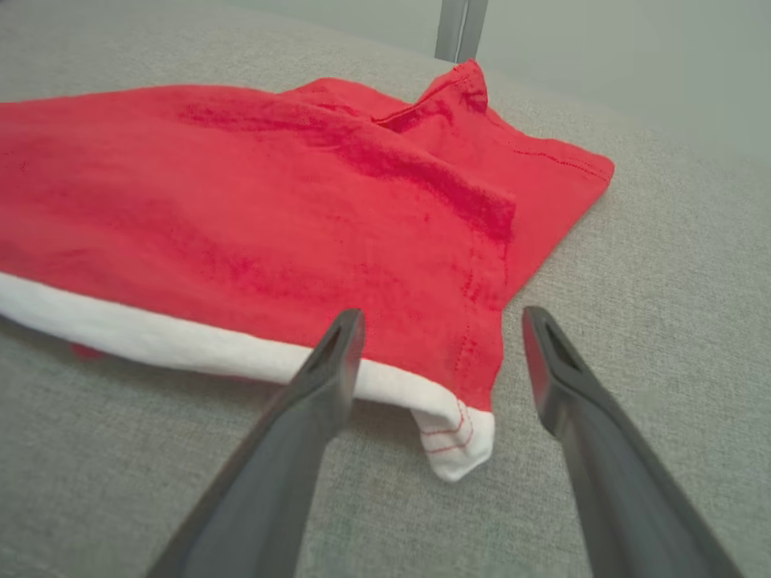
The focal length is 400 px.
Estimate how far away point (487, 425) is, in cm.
12.4
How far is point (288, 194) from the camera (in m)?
0.183
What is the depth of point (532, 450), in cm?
15.0
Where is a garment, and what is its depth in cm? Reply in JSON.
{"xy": [235, 201], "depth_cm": 17.3}
